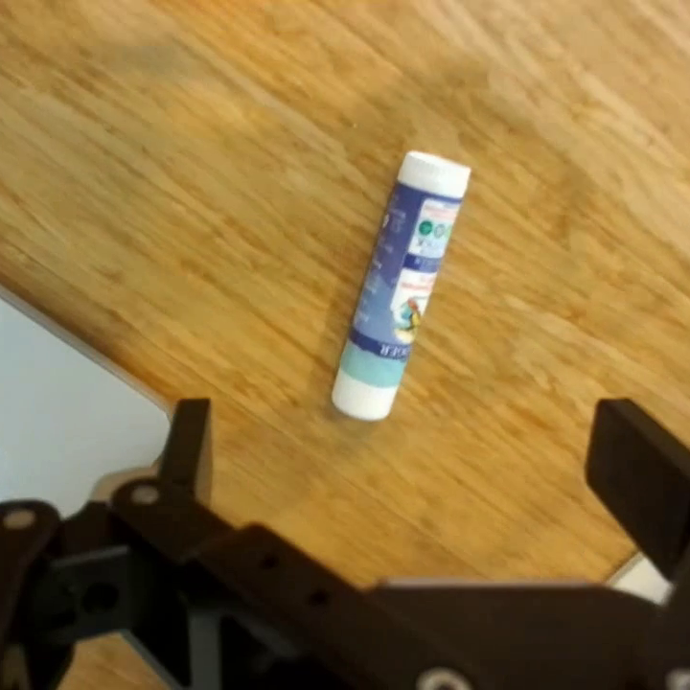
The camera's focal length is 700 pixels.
the small tube breadth = 24 millimetres
the small tube length = 102 millimetres
straight-line distance the wooden shelf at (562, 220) to the small tube at (401, 278) = 60 millimetres
